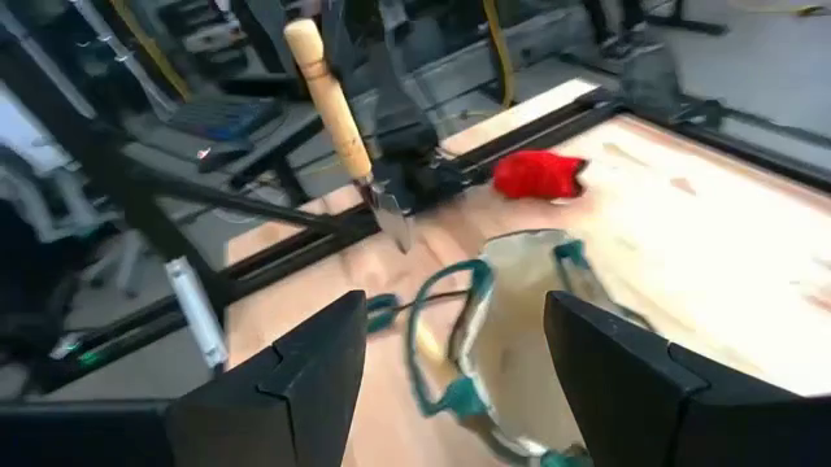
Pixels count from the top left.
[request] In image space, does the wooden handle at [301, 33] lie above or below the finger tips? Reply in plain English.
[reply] In the picture, the wooden handle at [301, 33] is above the finger tips.
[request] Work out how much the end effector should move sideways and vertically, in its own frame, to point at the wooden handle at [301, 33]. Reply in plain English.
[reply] It's 7.3 cm left and 7.6 cm up in the gripper's frame.
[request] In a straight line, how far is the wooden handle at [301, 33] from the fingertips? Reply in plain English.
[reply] About 17.6 cm from the wooden handle at [301, 33].
